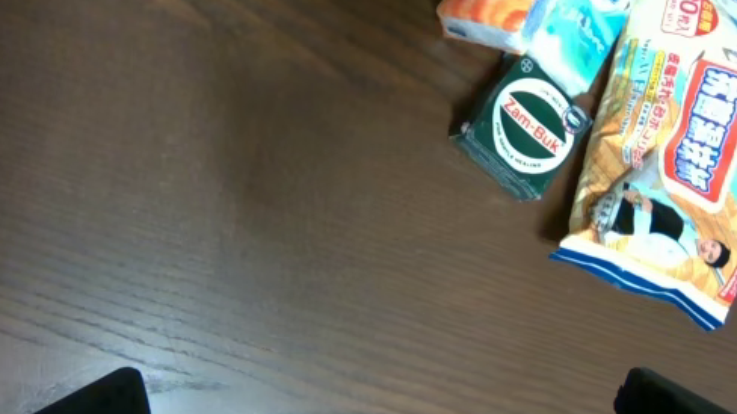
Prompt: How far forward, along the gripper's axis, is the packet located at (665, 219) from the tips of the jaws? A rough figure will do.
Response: Still 0.19 m.

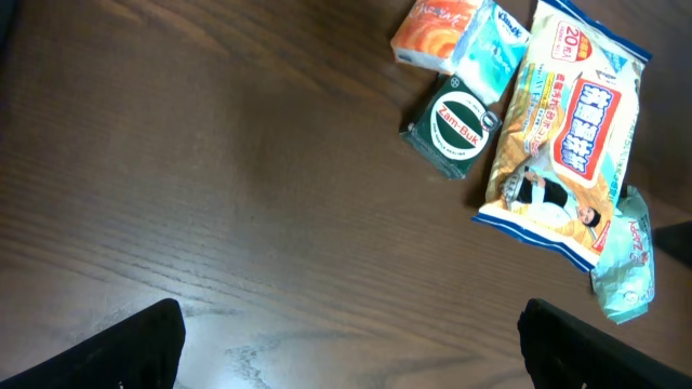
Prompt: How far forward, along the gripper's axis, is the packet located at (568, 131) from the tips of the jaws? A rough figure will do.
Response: Still 0.22 m.

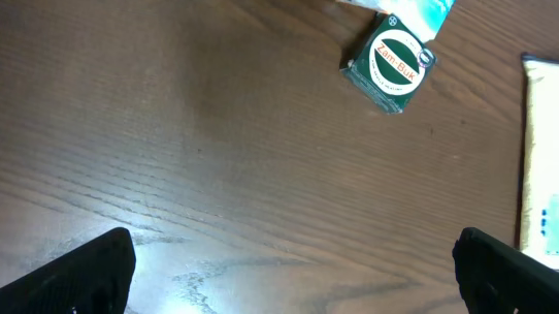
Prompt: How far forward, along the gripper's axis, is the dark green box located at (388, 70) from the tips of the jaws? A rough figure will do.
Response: Still 0.21 m.

